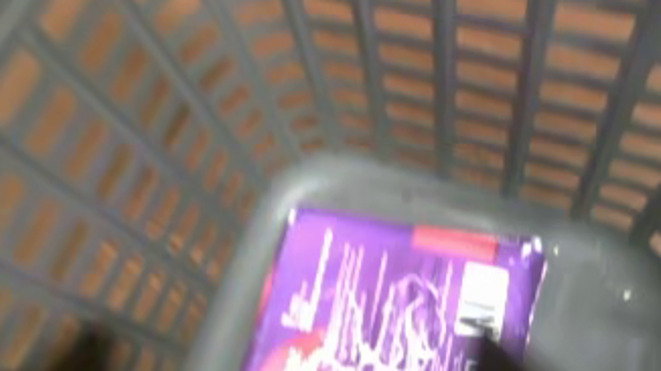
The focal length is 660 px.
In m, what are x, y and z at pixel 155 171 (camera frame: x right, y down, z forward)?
(-0.077, -0.006, 0.285)

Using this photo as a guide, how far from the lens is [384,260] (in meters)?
0.318

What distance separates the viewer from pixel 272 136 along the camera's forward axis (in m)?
0.349

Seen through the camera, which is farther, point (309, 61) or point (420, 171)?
point (420, 171)

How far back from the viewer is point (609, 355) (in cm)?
33.9

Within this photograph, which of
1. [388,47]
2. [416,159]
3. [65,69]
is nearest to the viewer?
[65,69]

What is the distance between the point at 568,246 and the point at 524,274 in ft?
0.200

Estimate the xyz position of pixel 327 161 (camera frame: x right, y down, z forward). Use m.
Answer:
(-0.003, -0.014, 0.377)

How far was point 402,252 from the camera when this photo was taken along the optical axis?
1.041 ft

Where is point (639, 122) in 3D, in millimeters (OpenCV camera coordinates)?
(118, -25, 262)

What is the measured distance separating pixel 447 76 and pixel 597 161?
0.258 ft

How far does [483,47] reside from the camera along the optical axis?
0.826ft

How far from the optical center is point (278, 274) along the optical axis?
325 millimetres

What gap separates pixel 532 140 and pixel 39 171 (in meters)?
0.206

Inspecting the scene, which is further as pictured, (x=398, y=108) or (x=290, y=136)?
(x=290, y=136)

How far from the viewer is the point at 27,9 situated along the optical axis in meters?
0.193

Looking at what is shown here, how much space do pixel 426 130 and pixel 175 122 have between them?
122 mm

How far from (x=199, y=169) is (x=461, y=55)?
135mm

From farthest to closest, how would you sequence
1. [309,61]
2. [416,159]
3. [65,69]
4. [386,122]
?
1. [416,159]
2. [386,122]
3. [309,61]
4. [65,69]

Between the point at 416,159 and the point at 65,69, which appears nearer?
the point at 65,69

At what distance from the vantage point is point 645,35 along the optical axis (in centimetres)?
21.5

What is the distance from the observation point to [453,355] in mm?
300

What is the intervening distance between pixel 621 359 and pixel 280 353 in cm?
16.5
